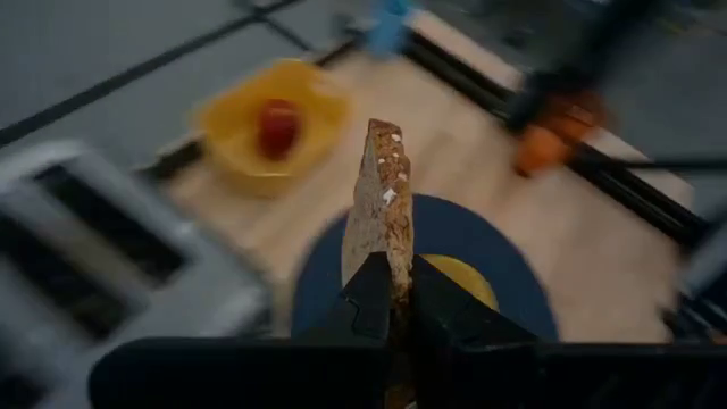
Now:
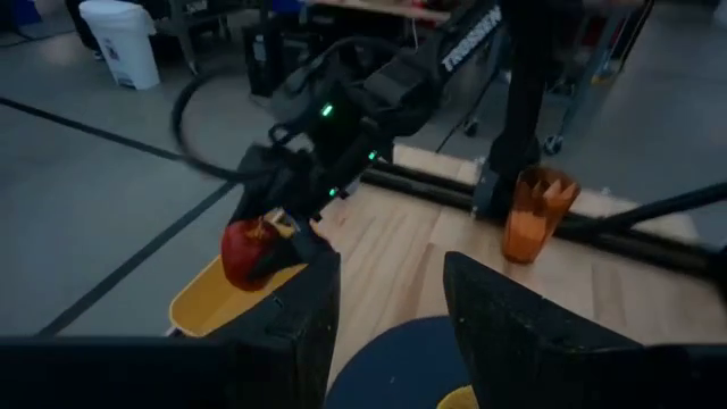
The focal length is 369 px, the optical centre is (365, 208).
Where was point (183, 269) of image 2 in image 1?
[187, 92]
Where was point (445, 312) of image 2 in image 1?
[441, 196]
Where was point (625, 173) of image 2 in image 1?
[645, 133]
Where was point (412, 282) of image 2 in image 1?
[420, 161]
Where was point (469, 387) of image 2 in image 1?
[446, 257]
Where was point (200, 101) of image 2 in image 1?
out of view
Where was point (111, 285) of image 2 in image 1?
[113, 87]
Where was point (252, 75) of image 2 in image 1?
out of view
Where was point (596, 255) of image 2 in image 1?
[591, 191]
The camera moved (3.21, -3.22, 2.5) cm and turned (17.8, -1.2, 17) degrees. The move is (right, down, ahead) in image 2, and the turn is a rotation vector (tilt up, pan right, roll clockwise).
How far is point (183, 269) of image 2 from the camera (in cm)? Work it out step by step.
In image 1: (187, 92)
Lens distortion: small
With the camera's turn undone = (187, 92) rotated by (-17.8, 1.2, -17) degrees = (192, 262)
Parallax in x = 192 - 183 = 9 px, too small to triangulate
Depth by eye ≈ 169.8 cm
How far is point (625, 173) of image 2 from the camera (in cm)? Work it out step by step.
In image 1: (645, 133)
Lens distortion: small
With the camera's turn undone = (645, 133) rotated by (-17.8, 1.2, -17) degrees = (627, 170)
Parallax in y = 170 - 173 = -3 px, too small to triangulate
Depth by eye ≈ 242.8 cm
